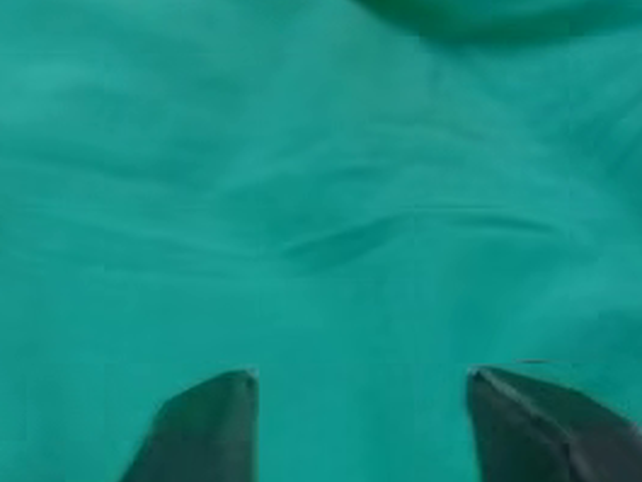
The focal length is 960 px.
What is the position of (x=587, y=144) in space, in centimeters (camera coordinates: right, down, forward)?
(5.3, -1.9, 19.6)

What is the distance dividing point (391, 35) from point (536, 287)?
81 mm

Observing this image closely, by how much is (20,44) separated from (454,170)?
90mm

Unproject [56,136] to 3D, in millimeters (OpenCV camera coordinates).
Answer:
(-49, -19, 173)

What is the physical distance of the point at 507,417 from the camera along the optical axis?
8.6cm

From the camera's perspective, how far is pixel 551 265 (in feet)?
0.546

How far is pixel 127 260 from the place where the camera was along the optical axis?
15.5 cm

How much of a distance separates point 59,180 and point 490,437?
101 mm

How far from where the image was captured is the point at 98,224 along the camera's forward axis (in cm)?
16.0

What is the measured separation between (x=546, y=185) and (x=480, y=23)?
5.1cm

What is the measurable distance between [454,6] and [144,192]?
93mm

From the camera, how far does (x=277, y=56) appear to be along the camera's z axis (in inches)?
7.98

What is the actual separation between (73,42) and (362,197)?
6.8 cm

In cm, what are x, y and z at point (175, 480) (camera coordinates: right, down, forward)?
(-1.2, 1.9, 7.3)

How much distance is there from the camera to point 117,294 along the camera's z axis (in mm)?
149

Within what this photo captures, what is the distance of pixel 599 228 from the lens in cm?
17.6

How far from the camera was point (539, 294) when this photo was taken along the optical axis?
160 mm

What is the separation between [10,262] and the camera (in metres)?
0.148
